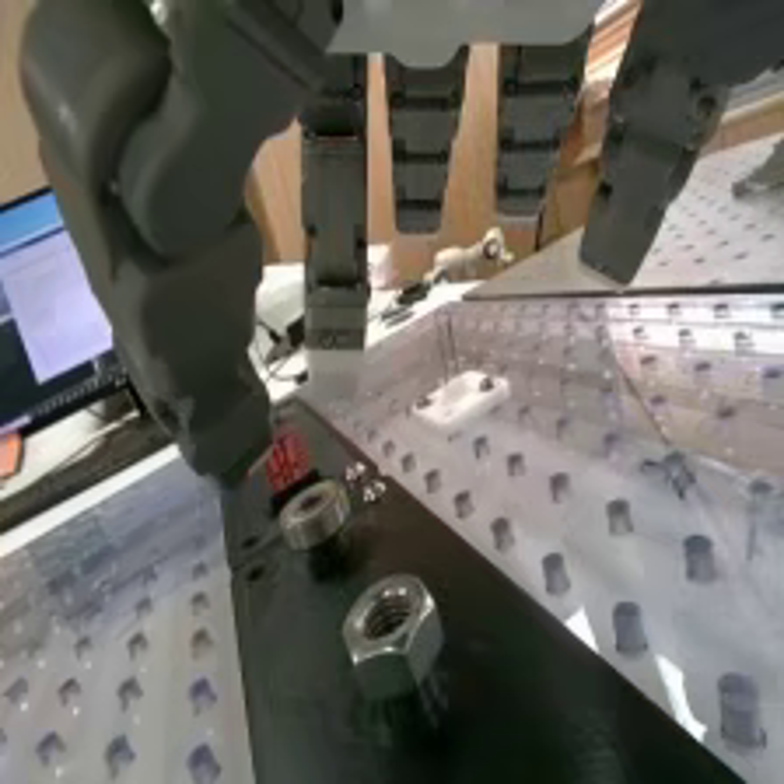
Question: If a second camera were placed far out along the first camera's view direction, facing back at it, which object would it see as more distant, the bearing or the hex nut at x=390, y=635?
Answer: the hex nut

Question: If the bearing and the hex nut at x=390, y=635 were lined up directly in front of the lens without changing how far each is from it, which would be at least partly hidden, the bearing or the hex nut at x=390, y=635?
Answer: the bearing

